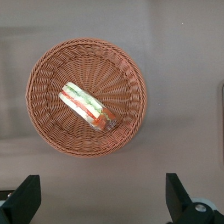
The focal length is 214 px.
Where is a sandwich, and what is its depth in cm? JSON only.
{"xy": [87, 106], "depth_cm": 47.7}
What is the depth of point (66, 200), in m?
0.598
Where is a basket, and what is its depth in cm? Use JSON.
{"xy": [50, 74], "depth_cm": 55.0}
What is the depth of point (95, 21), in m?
0.559
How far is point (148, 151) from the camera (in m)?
0.584
